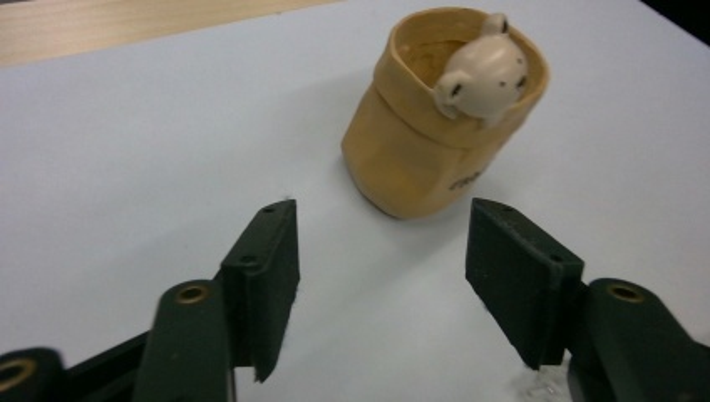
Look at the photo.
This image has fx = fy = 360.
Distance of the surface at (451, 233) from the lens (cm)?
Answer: 19.9 cm
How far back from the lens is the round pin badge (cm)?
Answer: There isn't a round pin badge in this view.
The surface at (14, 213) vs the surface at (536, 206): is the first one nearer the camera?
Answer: yes
